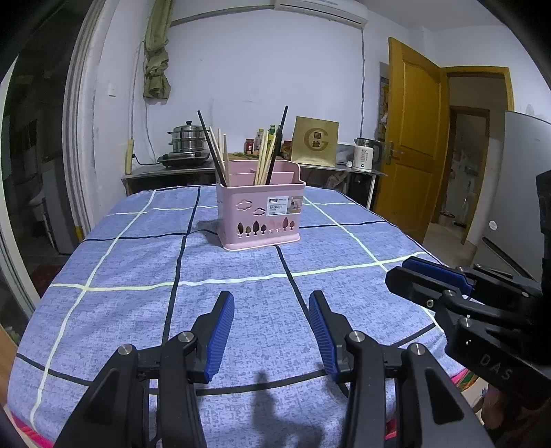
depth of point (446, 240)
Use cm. about 216.7 centimetres
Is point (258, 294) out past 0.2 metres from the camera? yep
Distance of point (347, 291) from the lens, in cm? about 27.7 centimetres
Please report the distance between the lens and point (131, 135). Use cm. about 107.3 centimetres
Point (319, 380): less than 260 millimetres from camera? yep
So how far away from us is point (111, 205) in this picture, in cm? about 100.8 centimetres
